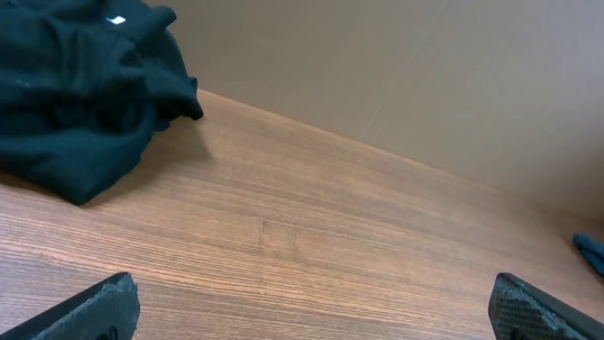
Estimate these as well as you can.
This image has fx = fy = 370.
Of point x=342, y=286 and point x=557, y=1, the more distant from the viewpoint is point x=557, y=1.
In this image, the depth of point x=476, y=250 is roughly 20.1 inches.
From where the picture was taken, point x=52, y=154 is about 11.7 inches away.
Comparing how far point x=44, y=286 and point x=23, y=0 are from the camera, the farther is point x=23, y=0.
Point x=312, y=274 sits 13.8 inches from the camera.
